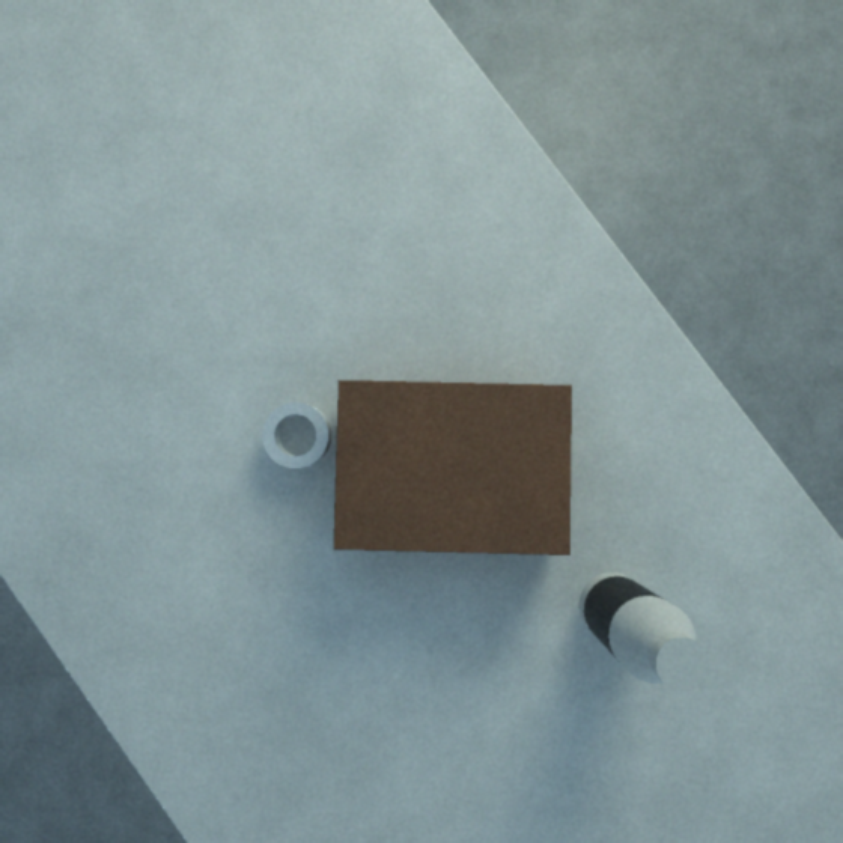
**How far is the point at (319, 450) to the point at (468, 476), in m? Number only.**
0.12

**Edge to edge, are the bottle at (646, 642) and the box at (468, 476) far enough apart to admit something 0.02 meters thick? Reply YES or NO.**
YES

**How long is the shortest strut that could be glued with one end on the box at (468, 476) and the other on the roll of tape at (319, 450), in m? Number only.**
0.01

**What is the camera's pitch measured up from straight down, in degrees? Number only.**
3

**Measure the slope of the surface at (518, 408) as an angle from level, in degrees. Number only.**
0

